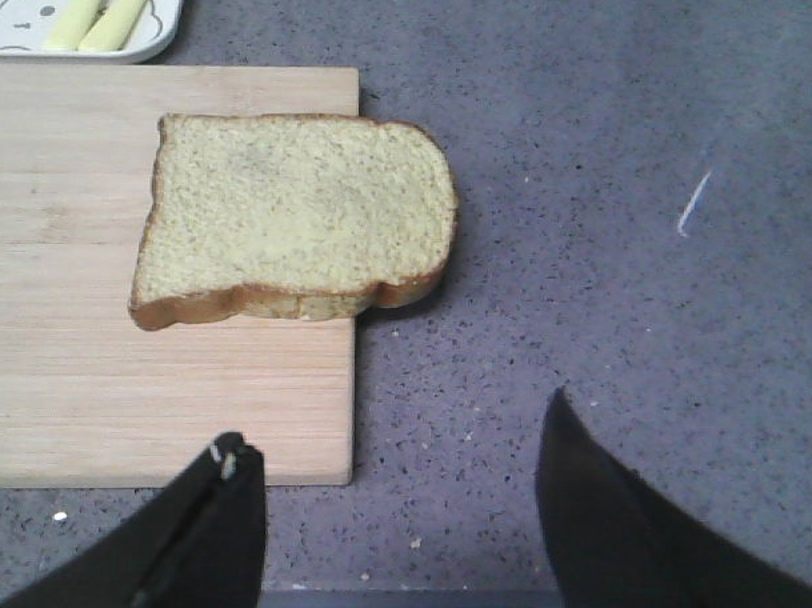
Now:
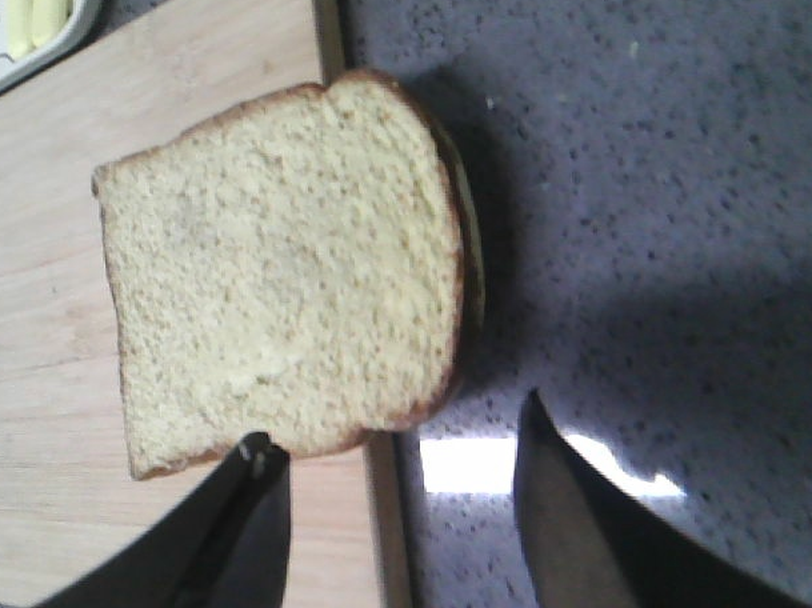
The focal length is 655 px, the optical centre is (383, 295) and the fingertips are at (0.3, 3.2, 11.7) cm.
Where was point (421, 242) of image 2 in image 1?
[433, 200]
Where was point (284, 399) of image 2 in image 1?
[318, 262]
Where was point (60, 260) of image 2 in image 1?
[52, 173]
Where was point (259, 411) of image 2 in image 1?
[293, 267]
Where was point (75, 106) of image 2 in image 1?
[120, 89]
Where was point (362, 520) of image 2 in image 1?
[343, 363]
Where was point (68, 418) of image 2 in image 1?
[5, 285]
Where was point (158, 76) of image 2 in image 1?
[217, 96]
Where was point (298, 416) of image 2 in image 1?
[328, 272]
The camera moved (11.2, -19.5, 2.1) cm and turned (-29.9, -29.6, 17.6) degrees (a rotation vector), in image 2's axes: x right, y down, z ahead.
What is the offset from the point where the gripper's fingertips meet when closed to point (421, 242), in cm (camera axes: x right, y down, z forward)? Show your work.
Match in image 1: (433, 200)
Lens distortion: small
With the camera's turn undone = (433, 200) rotated by (29.9, 29.6, -17.6) degrees = (781, -389)
Shift in y = -389 - 242 = -631 px
Pixels from centre = -389 - 295 = -684 px
Depth = (focal length * move down - pixels from centre * move ahead) / shift = (655 * (-19.5) - (-684) * 2.1) / (-631) = (-12772.5 - (-1436.4)) / (-631) = -11336.1 / (-631) = 18.0 cm
Right of the camera = (x - centre x) * depth / focal length = (421 - 383) * 18.0 / 655 = 1.0 cm
Down from the camera = (y - centre y) * depth / focal length = (242 - 295) * 18.0 / 655 = -1.5 cm
From the fingertips = (right, down, depth) - fingertips = (1.0, -1.5, 18.0) - (0.3, 3.2, 11.7) = (0.7, -4.7, 6.3) cm
Between the fingers? no
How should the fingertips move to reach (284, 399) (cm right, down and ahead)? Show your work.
Match in image 1: (318, 262)
Lens distortion: small
With the camera's turn undone = (318, 262) rotated by (29.9, 29.6, -17.6) degrees = (623, -185)
Shift in y = -185 - 399 = -584 px
Pixels from centre = -185 - 295 = -480 px
Depth = (focal length * move down - pixels from centre * move ahead) / shift = (655 * (-19.5) - (-480) * 2.1) / (-584) = (-12772.5 - (-1008)) / (-584) = -11764.5 / (-584) = 20.1 cm
Right of the camera = (x - centre x) * depth / focal length = (284 - 383) * 20.1 / 655 = -3.0 cm
Down from the camera = (y - centre y) * depth / focal length = (399 - 295) * 20.1 / 655 = 3.2 cm
From the fingertips = (right, down, depth) - fingertips = (-3.0, 3.2, 20.1) - (0.3, 3.2, 11.7) = (-3.3, 0.0, 8.4) cm
Between the fingers? no
